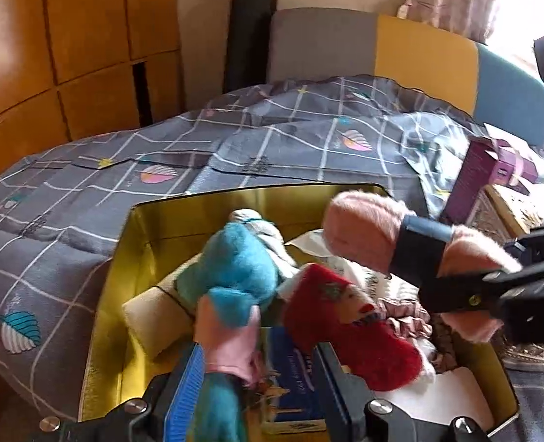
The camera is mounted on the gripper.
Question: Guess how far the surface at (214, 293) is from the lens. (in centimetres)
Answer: 17 cm

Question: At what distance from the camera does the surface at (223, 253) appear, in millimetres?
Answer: 189 mm

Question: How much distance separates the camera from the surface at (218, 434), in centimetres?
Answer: 13 cm

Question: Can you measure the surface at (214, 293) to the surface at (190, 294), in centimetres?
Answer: 3 cm

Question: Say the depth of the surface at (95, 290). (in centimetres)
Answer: 26 cm

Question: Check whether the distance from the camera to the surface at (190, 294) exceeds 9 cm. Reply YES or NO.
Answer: YES

